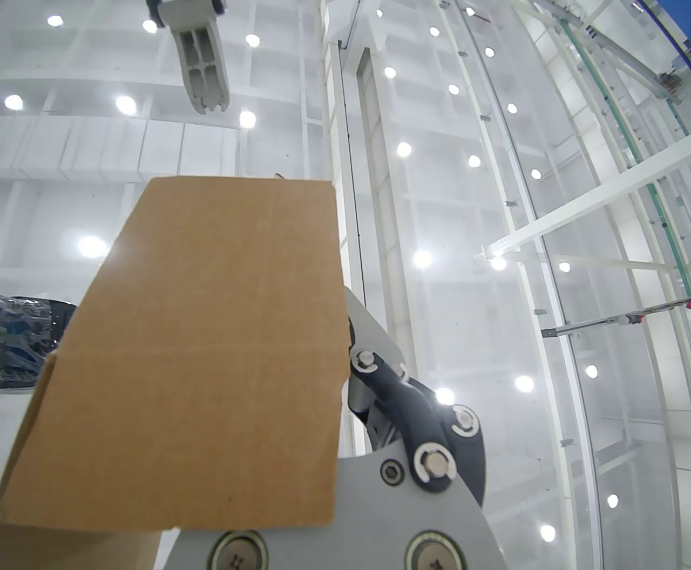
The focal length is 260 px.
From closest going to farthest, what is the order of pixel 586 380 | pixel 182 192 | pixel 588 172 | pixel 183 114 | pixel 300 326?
1. pixel 300 326
2. pixel 182 192
3. pixel 586 380
4. pixel 588 172
5. pixel 183 114

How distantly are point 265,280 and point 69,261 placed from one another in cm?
642.5

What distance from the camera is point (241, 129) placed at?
215.89 inches

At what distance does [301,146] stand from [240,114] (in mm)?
1445

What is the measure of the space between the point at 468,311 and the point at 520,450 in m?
2.219

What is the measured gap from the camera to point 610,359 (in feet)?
11.562

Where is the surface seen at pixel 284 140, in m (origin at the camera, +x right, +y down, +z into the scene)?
(-1.163, -3.422, 5.713)

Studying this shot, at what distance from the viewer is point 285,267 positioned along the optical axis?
0.261 feet

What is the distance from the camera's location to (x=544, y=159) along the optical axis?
4.702 meters

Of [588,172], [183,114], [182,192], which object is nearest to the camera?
[182,192]

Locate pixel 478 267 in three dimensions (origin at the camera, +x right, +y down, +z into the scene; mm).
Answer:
(2461, -420, 4426)

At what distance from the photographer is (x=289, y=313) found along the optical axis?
0.229 feet

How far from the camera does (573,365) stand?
3.245 meters

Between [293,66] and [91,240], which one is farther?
[293,66]

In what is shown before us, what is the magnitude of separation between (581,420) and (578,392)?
366 mm

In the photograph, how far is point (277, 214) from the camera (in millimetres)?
94

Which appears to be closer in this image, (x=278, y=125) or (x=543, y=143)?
(x=543, y=143)

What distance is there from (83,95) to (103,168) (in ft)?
5.774

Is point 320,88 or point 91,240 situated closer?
point 91,240

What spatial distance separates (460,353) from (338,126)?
4.840 m

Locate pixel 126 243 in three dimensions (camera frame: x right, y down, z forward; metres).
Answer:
(-0.066, -0.015, 0.078)

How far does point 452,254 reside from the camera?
457.1 cm

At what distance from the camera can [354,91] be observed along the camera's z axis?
6.017 meters
